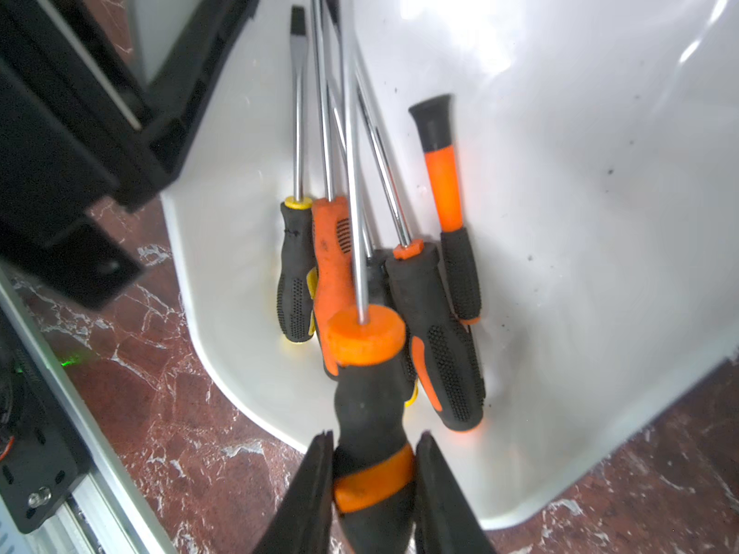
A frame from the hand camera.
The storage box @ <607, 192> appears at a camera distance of 11 cm.
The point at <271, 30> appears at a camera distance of 12 cm.
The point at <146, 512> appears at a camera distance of 23 cm.
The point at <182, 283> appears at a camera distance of 13 cm.
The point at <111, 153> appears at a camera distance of 8 cm.
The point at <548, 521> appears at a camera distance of 18 cm.
